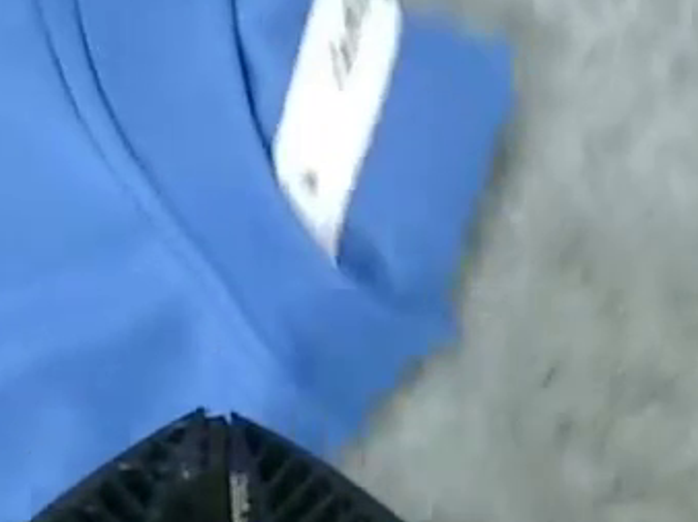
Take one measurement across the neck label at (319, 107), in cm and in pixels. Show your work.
Real span: about 1.4 cm
Opposite edges: (285, 98), (377, 123)
Span in pixels = sqrt((377 - 285)^2 + (123 - 98)^2) = 95 px
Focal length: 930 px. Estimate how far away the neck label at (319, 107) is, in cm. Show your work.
Distance from the camera = focal length * real span / span in pixels = 930 * 1.4 / 95 = 13.7 cm
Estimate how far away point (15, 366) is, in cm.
15.5
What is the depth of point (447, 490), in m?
0.163
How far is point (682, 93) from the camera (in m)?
0.137
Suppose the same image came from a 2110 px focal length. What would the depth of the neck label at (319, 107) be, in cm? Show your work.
Distance from the camera = focal length * real span / span in pixels = 2110 * 1.4 / 95 = 31.1 cm
